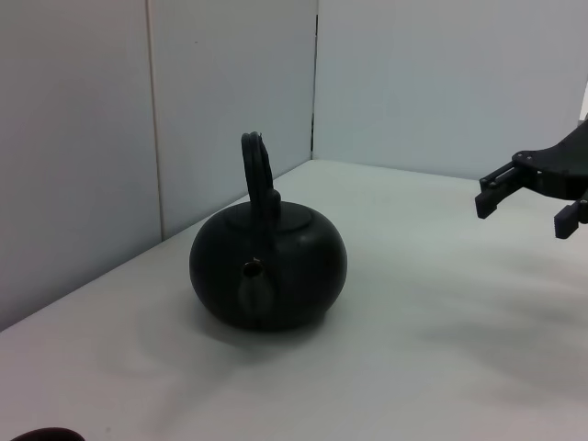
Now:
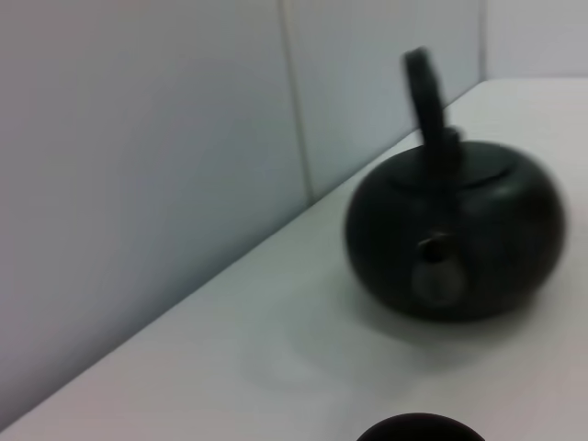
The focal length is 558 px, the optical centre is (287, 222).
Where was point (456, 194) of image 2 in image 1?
[272, 236]
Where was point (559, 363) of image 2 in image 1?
[332, 360]
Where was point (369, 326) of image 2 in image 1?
[203, 336]
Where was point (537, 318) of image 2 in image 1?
[323, 331]
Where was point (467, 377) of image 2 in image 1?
[270, 369]
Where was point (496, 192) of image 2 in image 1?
[299, 238]
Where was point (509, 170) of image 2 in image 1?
[308, 224]
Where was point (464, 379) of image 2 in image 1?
[268, 371]
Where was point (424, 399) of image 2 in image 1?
[239, 383]
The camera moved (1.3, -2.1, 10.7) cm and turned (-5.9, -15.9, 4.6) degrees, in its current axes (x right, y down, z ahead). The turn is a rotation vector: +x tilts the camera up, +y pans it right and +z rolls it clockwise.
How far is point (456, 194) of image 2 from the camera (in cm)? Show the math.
In image 1: (272, 236)
Lens distortion: small
With the camera's turn undone = (272, 236) rotated by (5.9, 15.9, -4.6) degrees = (429, 172)
Parallax in x = 429 − 456 = -27 px
Pixels from centre = 429 − 287 = 142 px
Depth = (focal length × move right − pixels from centre × move ahead) / parallax = (558 × 1.3 − 142 × 10.7) / (-27) = (725.4 − 1519.4) / (-27) = -794 / (-27) = 29.4 cm
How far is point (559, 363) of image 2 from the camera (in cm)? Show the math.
In image 1: (332, 360)
Lens distortion: small
With the camera's turn undone = (332, 360) rotated by (5.9, 15.9, -4.6) degrees = (503, 296)
Parallax in y = 296 − 363 = -67 px
Pixels from centre = 296 − 222 = 74 px
Depth = (focal length × move down − pixels from centre × move ahead) / parallax = (558 × (-2.1) − 74 × 10.7) / (-67) = (-1171.8 − 791.8) / (-67) = -1963.6 / (-67) = 29.3 cm
